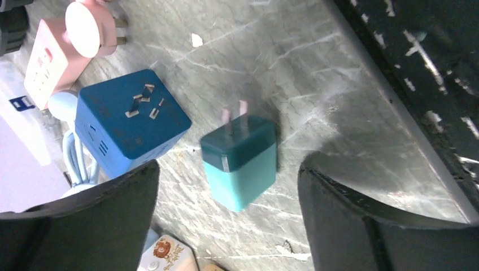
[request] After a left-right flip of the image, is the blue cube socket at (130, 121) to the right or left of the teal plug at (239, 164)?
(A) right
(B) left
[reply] A
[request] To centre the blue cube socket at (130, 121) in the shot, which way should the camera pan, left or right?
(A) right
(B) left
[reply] B
